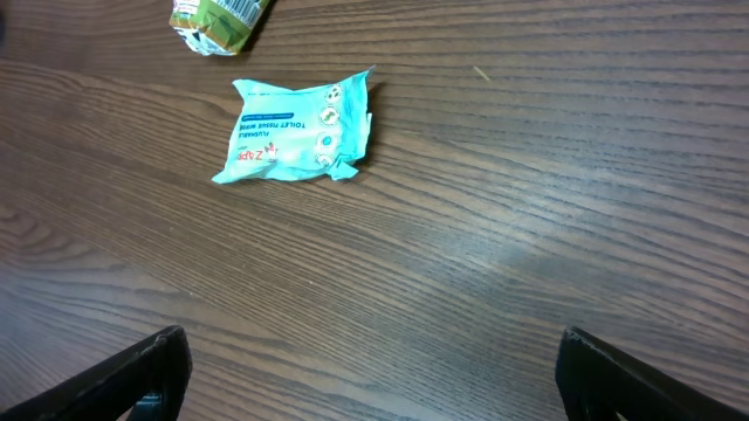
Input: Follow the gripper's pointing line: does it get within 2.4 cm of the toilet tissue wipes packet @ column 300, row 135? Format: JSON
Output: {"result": false}
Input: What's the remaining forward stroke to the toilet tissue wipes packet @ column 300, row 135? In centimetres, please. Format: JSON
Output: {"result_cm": 17.8}
